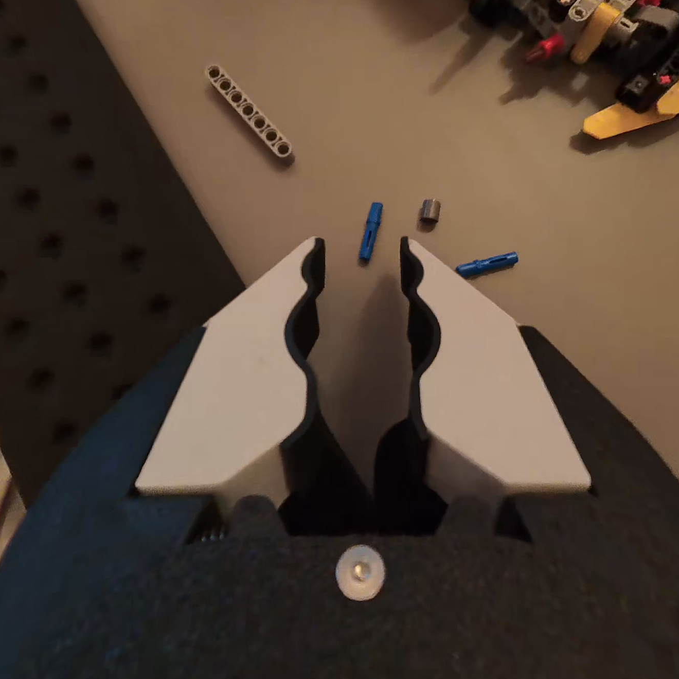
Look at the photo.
Looking at this photo, is point (383, 333) or point (544, 481) farther from where the picture was taken? Answer in a sentence.
It's point (383, 333).
Please compute the straight-line distance between point (529, 263) and point (472, 280). Tell me briefly.
24 mm
80 mm — is point (529, 263) closer than that to the camera? (Y/N)
N
Tell me the distance between the camera and point (671, 107). Answer in a sentence.
I'd say 140 mm.
Find the real distance, not the image one, between point (640, 140) and point (383, 333). Tell me briefly.
approx 134 mm
So how far is point (235, 40) from point (544, 481)? Tell me briefly.
Around 210 mm.
i need the depth for point (235, 40)
Answer in a sentence.
It's 176 mm away.
